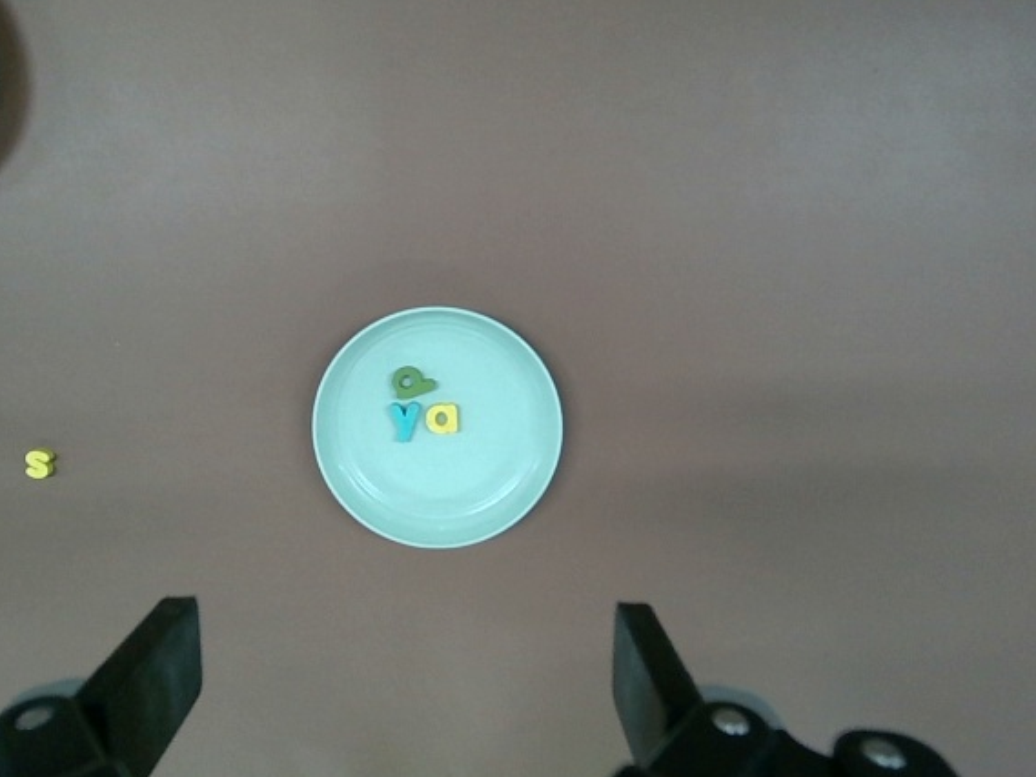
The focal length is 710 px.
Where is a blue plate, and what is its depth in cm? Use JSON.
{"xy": [437, 408], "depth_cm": 57.5}
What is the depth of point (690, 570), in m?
0.600
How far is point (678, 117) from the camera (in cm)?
53.7
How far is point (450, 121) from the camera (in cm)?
54.3
